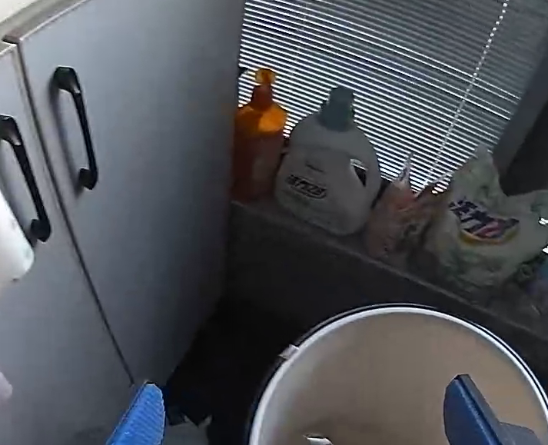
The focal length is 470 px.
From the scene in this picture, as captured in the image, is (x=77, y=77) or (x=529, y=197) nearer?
(x=77, y=77)

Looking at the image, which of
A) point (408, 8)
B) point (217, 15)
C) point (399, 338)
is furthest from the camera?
point (408, 8)

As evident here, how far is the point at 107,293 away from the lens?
0.52 metres

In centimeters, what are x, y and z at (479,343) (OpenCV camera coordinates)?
(16.7, 9.7, 35.1)

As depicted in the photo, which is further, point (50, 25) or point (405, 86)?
point (405, 86)

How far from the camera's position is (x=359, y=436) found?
469mm

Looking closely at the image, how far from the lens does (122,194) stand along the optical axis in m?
0.47

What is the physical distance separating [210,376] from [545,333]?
691mm

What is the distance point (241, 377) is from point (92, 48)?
2.653ft

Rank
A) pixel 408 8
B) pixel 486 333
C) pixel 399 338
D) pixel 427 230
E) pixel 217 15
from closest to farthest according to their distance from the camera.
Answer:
1. pixel 486 333
2. pixel 399 338
3. pixel 217 15
4. pixel 408 8
5. pixel 427 230

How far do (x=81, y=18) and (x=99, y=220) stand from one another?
0.692 feet

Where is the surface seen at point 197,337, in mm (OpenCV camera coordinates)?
(-166, 242, 980)

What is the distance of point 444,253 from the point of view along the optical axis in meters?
0.72

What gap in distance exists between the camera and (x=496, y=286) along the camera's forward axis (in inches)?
28.16

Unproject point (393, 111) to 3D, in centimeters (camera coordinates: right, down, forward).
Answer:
(18.9, -17.9, 72.5)

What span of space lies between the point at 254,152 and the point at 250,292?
0.34 m

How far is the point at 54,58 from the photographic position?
297 mm

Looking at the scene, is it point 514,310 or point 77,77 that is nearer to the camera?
point 77,77

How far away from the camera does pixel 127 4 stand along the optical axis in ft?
1.12

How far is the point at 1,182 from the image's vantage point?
11.59 inches

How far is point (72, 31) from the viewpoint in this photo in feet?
0.98

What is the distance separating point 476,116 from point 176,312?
1.912 ft

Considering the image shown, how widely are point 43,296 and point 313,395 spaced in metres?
0.27
